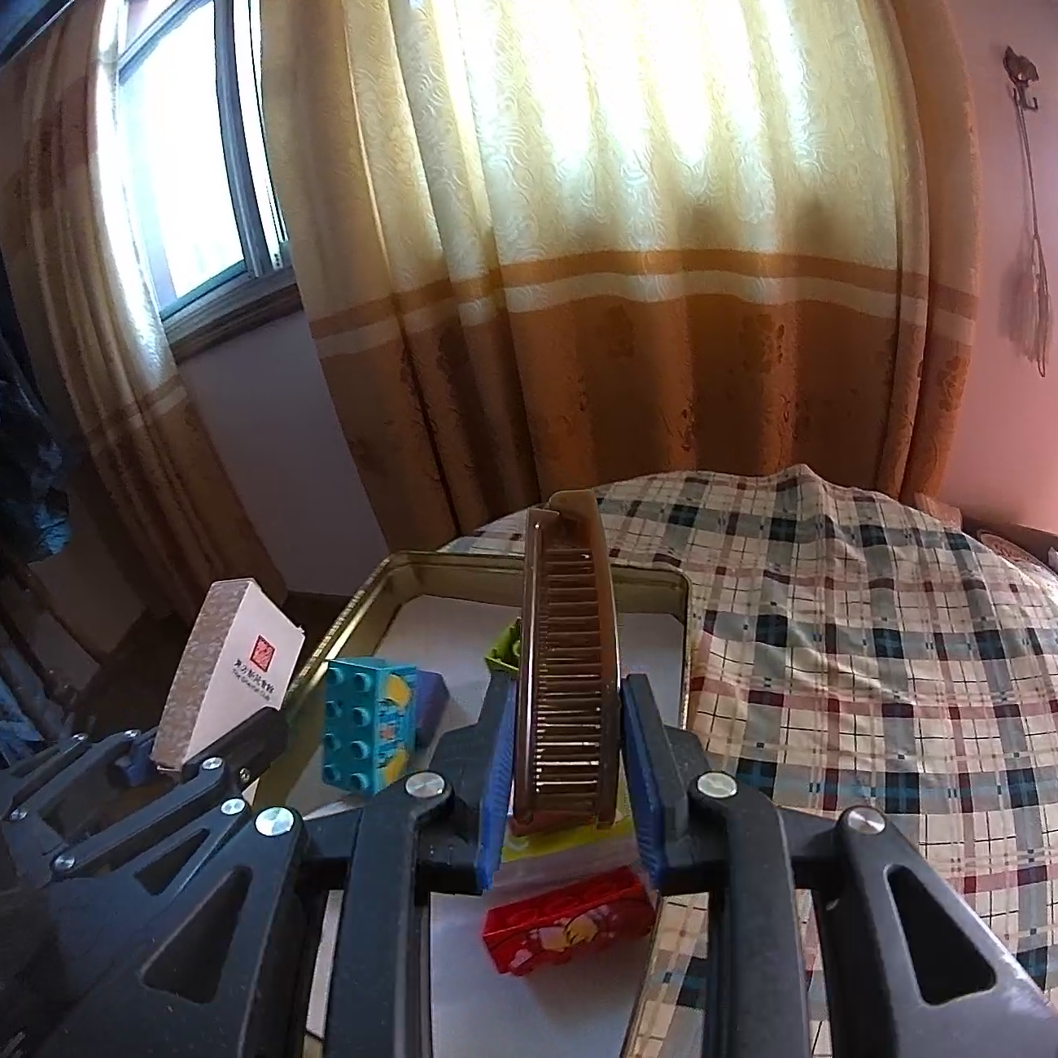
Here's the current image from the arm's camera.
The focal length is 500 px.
line length the comb at pixel (x=566, y=725) to the plaid cloth at pixel (x=873, y=659):
9 in
the red block at pixel (x=552, y=927)/the comb at pixel (x=566, y=725) farther from lens:
The red block
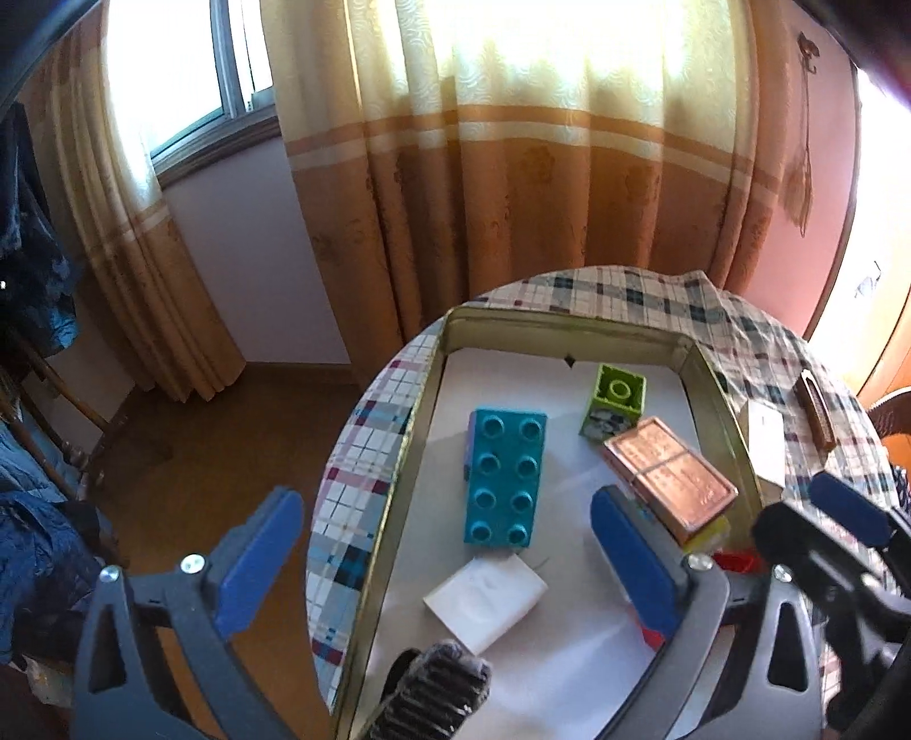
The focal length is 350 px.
line length the plaid cloth at pixel (x=346, y=504) to the green block at pixel (x=618, y=397):
7 in
the plaid cloth at pixel (x=346, y=504)/the gold tray at pixel (x=523, y=332) farther from lens:
The gold tray
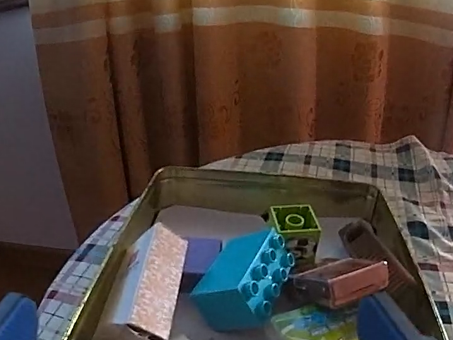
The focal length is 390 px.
line length the metal tray at pixel (x=229, y=191) to the teal block at pixel (x=233, y=296):
5 in
the teal block at pixel (x=233, y=296)/the metal tray at pixel (x=229, y=191) farther from lens:
The metal tray
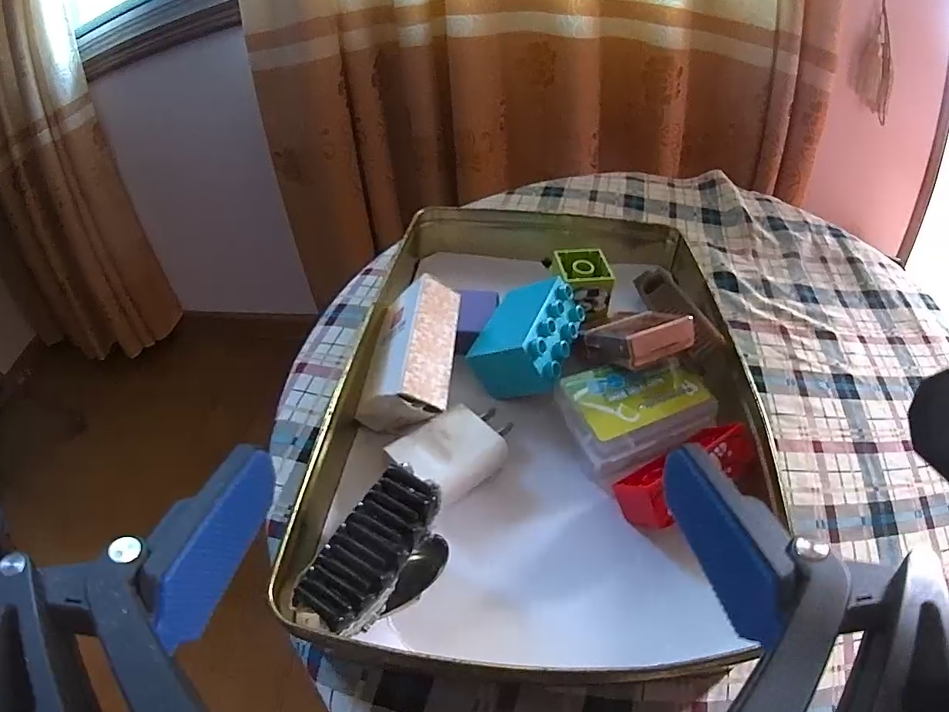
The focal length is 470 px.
line length the teal building block at pixel (x=521, y=347) to the shallow metal tin tray at pixel (x=440, y=230):
6 in
the shallow metal tin tray at pixel (x=440, y=230)/the teal building block at pixel (x=521, y=347) farther from lens:
The shallow metal tin tray
